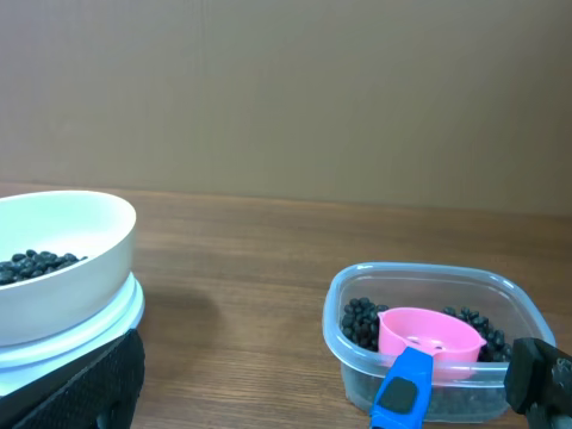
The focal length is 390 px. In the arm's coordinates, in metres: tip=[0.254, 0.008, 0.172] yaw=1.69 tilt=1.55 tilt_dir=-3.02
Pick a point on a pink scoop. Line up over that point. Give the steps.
Pink scoop: pixel (424, 329)
Going straight down, the gripper lands: below the image
Error right in the image ≈ 0.080 m
Error up in the image ≈ 0.175 m
Image right, in the arm's axes = (cos(yaw), sin(yaw)) = (cos(1.69), sin(1.69)) = (-0.119, 0.993)
Image up, in the arm's axes = (-sin(yaw), cos(yaw)) = (-0.993, -0.119)
Move = error right * image right + error up * image up = 0.080 * (-0.119, 0.993) + 0.175 * (-0.993, -0.119) = (-0.183, 0.059) m
Goal = tip + move = (0.254, 0.008) + (-0.183, 0.059) = (0.071, 0.067) m
Length of the move = sqrt((-0.183)^2 + 0.059^2) = 0.192 m
Lined up before moving (within 0.02 m)? 0.192 >= 0.02, so no
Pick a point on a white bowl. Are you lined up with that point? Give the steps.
White bowl: pixel (78, 222)
Going straight down, the gripper lands: below the image
Error right in the image ≈ -0.249 m
Error up in the image ≈ 0.265 m
Image right, in the arm's axes = (cos(yaw), sin(yaw)) = (cos(1.69), sin(1.69)) = (-0.119, 0.993)
Image up, in the arm's axes = (-sin(yaw), cos(yaw)) = (-0.993, -0.119)
Move = error right * image right + error up * image up = -0.249 * (-0.119, 0.993) + 0.265 * (-0.993, -0.119) = (-0.234, -0.279) m
Goal = tip + move = (0.254, 0.008) + (-0.234, -0.279) = (0.020, -0.271) m
Length of the move = sqrt((-0.234)^2 + (-0.279)^2) = 0.364 m
Lined up (within 0.02 m)? 0.364 >= 0.02, so no
